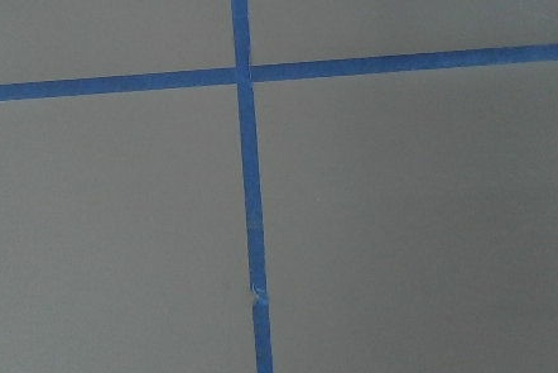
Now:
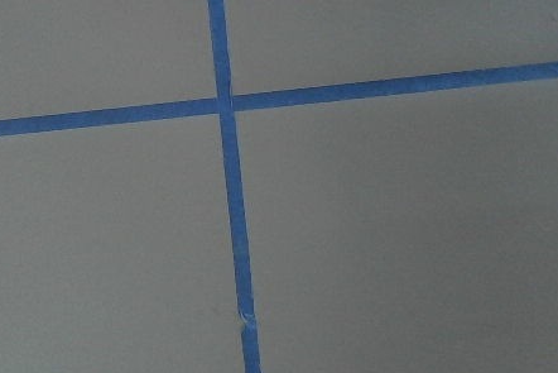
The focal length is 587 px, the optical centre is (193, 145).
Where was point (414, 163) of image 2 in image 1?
[435, 141]
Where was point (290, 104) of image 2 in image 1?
[311, 76]
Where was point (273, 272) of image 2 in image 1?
[286, 248]
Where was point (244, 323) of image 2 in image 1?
[255, 297]
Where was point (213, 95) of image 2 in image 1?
[232, 65]
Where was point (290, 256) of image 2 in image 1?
[305, 231]
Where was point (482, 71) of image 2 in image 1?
[509, 48]
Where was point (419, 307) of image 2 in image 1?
[434, 288]
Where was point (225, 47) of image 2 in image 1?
[245, 15]
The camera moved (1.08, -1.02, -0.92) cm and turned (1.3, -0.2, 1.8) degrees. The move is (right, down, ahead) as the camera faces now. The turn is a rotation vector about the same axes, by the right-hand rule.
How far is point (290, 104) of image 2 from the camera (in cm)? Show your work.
Match in image 1: (311, 76)
Lens distortion: small
With the camera's turn undone = (311, 76) rotated by (-1.3, 0.2, -1.8) degrees = (311, 86)
Shift in x = 311 − 290 = 21 px
Pixels from centre = 311 − 193 = 118 px
Depth = (focal length × move right − pixels from centre × move ahead) / shift = (587 × 1.08 − 118 × (-0.92)) / 21 = (633.96 − (-108.56)) / 21 = 742.52 / 21 = 35.4 cm
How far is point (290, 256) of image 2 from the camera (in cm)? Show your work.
Match in image 1: (305, 231)
Lens distortion: small
With the camera's turn undone = (305, 231) rotated by (-1.3, 0.2, -1.8) degrees = (310, 241)
Shift in x = 310 − 290 = 20 px
Pixels from centre = 310 − 193 = 117 px
Depth = (focal length × move right − pixels from centre × move ahead) / shift = (587 × 1.08 − 117 × (-0.92)) / 20 = (633.96 − (-107.64)) / 20 = 741.6 / 20 = 37.1 cm
